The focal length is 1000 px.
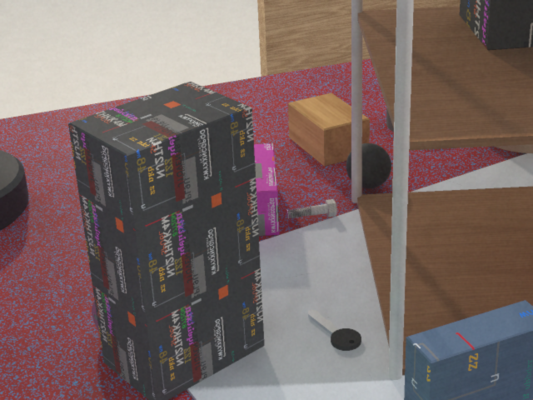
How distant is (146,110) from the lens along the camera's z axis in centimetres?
60.0

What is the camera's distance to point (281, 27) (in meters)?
2.31

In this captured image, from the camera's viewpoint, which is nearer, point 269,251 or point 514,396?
point 514,396

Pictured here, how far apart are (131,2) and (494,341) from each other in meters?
3.70

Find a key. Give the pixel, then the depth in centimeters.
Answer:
(337, 335), 68.6 centimeters

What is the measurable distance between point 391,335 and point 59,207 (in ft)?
1.20

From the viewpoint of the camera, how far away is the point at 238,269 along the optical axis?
2.099 feet

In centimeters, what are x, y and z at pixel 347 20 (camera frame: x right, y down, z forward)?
(19.1, -42.2, 235.6)

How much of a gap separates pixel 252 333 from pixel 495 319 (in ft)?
0.55

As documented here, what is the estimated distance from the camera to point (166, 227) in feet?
1.92

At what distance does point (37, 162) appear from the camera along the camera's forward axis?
3.138 feet

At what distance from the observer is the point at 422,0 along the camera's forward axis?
2.40 meters

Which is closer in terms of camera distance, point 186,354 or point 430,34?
point 186,354

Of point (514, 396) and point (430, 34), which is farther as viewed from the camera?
point (430, 34)

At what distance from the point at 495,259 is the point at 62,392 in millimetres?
334

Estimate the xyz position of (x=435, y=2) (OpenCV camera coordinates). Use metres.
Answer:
(0.406, -0.476, 2.408)

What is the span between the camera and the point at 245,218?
628mm

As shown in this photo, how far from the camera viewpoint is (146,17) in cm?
391.0

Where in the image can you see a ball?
(372, 166)
